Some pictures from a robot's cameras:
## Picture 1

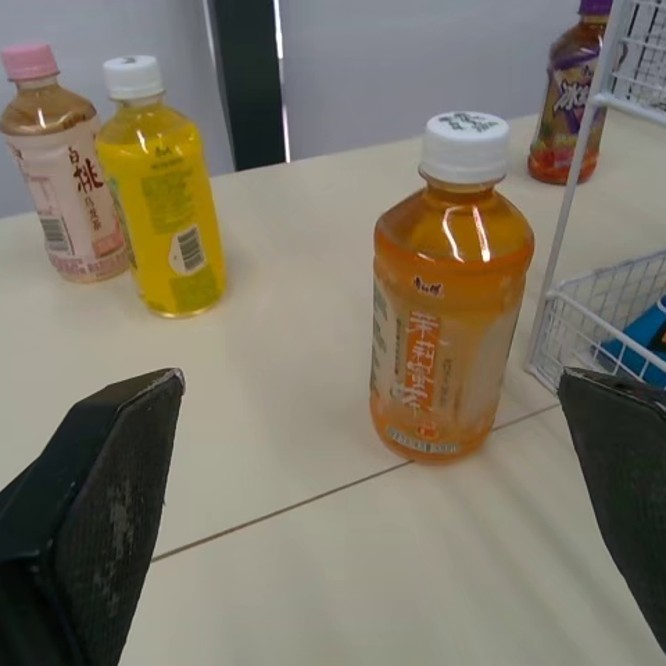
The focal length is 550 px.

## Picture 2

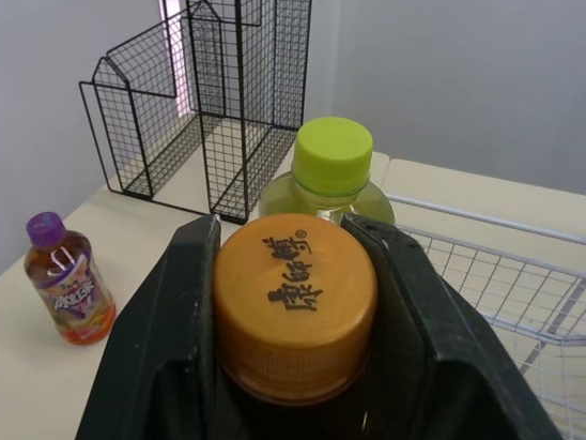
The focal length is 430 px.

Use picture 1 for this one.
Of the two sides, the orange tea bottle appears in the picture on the right.
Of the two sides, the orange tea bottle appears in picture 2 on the left.
